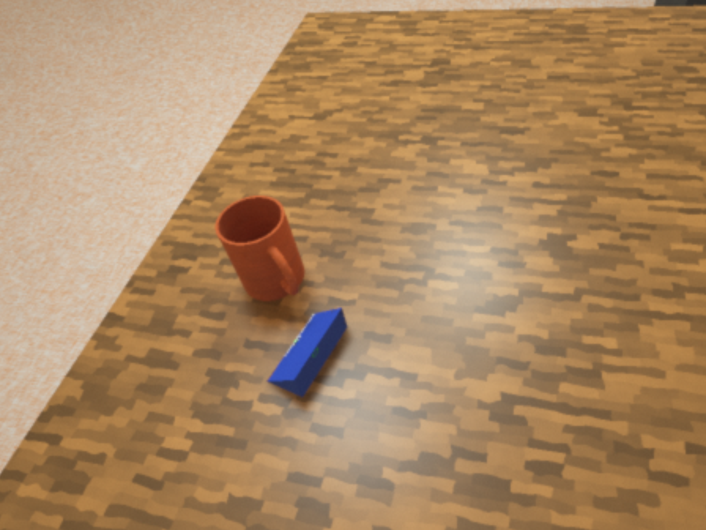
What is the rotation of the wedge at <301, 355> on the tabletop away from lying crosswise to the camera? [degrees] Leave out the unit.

61

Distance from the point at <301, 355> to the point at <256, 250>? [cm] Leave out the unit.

11.9

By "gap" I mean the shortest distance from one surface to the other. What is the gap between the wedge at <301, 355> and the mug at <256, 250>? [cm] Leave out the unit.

3.0

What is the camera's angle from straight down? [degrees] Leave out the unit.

42

